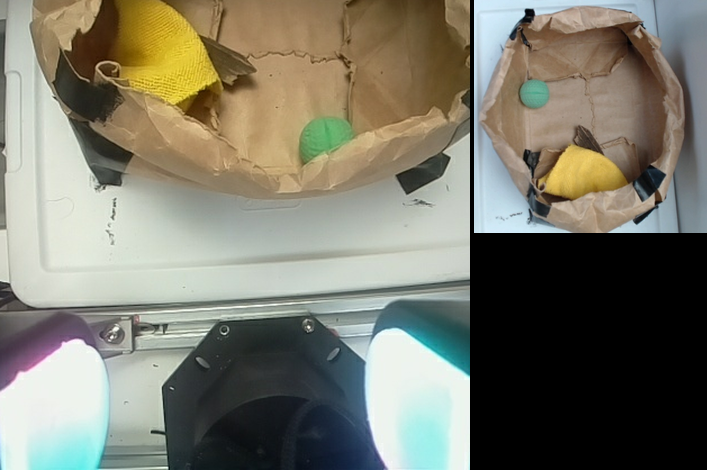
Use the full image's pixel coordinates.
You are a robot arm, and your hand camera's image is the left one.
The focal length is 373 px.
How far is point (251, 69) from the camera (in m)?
0.27
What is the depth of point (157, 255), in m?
0.29
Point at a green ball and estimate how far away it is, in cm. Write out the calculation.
Pixel: (326, 137)
Edges: (300, 147), (349, 122)
Apparent span = sqrt((349 - 300)^2 + (147 - 122)^2) = 55 px
Real span: about 3.8 cm
Distance = focal length * real span / apparent span = 373 * 3.8 / 55 = 25.8 cm
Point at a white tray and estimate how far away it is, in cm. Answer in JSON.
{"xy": [251, 251], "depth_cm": 28.4}
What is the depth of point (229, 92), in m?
0.29
